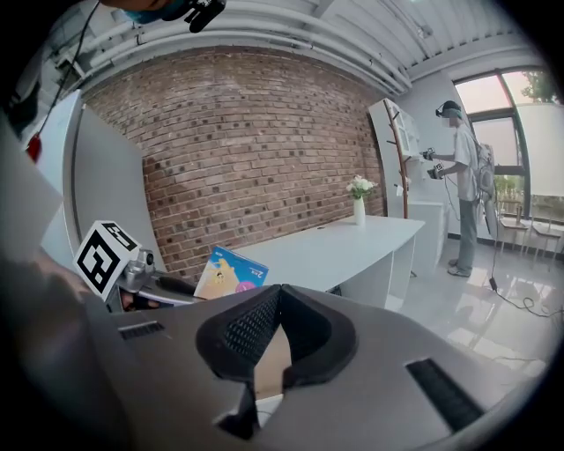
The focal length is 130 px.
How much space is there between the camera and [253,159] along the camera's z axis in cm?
80.2

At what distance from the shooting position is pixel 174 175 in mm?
645

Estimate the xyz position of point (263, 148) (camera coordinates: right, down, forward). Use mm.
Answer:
(-132, -512, 812)

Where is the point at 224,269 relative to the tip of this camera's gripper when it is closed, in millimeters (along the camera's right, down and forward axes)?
(-75, 9, 66)

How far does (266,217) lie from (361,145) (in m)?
1.22

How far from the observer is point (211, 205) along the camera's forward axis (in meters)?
0.75

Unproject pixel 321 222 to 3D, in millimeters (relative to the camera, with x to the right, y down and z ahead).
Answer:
(307, -20, 1041)

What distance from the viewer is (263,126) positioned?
2.591ft

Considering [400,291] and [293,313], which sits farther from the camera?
[400,291]

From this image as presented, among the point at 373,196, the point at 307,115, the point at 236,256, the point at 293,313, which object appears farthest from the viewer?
the point at 373,196

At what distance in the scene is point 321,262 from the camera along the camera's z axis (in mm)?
498

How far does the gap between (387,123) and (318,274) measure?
163.4 cm

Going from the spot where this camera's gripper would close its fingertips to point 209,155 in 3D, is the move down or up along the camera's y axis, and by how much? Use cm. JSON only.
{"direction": "up", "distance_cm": 48.1}

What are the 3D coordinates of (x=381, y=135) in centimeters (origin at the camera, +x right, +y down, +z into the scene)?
(106.0, -97.0, 107.9)

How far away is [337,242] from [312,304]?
2.097 ft

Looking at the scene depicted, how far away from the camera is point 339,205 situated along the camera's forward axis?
1091 mm

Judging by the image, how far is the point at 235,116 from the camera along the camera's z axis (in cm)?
71.8

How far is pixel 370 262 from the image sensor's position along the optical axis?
0.41 meters

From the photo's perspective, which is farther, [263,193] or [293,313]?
[263,193]

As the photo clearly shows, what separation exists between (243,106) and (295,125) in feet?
1.32

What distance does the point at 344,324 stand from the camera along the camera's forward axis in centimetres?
4.9

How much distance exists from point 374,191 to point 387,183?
19.3 cm

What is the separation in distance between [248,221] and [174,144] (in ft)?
2.27

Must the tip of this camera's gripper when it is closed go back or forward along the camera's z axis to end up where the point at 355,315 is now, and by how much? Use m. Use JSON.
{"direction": "back", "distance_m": 0.053}

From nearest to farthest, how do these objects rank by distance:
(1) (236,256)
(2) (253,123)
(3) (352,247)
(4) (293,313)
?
1. (4) (293,313)
2. (1) (236,256)
3. (3) (352,247)
4. (2) (253,123)

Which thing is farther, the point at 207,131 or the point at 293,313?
the point at 207,131

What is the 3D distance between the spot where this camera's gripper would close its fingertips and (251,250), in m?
0.69
